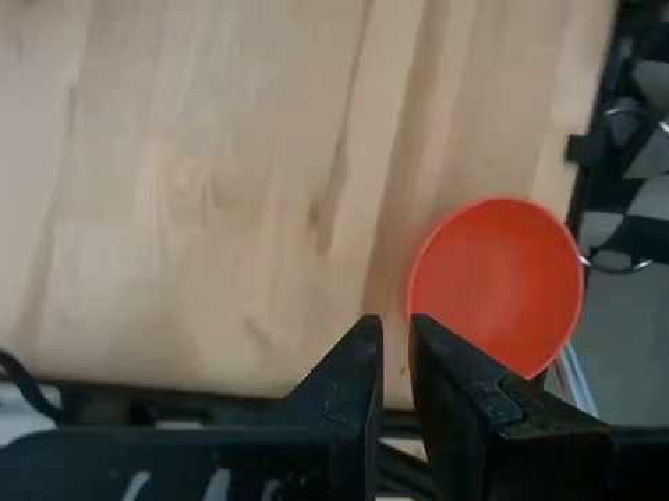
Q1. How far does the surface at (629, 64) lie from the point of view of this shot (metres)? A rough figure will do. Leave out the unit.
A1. 0.41

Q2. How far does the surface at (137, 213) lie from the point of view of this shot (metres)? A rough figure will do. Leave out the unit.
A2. 0.34

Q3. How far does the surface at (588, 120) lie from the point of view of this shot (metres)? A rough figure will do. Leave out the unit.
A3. 0.42

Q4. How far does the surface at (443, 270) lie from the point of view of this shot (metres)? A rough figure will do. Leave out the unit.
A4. 0.38

